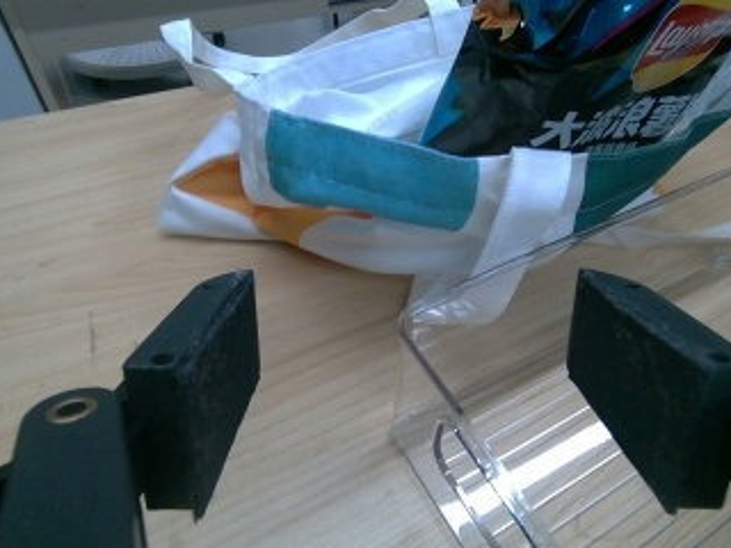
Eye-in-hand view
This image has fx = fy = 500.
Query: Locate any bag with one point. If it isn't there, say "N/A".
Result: (371, 172)
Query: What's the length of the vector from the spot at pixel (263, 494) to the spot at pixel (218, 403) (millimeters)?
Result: 148
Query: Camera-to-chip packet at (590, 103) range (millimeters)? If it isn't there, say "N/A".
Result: 213
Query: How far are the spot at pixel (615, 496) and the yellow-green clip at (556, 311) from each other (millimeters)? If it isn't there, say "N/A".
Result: N/A
